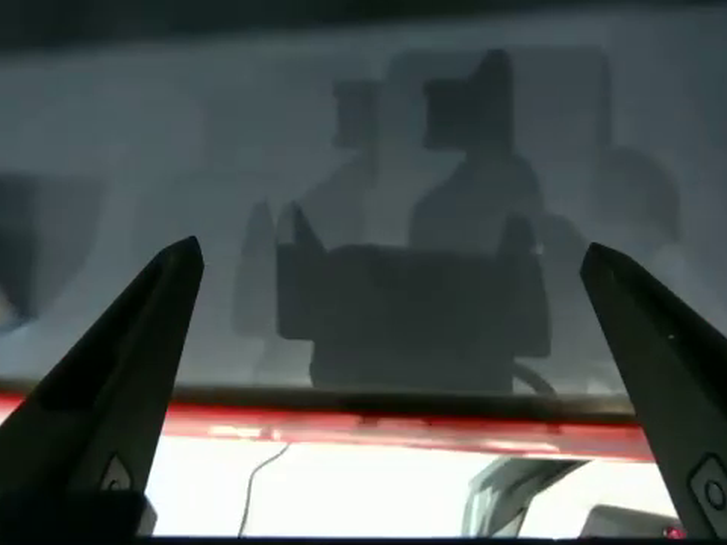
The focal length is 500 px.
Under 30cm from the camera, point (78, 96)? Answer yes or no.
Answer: Yes.
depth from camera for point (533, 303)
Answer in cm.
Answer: ~16.5cm.
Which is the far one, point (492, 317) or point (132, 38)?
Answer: Point (132, 38).
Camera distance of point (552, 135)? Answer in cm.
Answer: ~16.7cm.
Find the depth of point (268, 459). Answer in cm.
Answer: ~19.2cm.
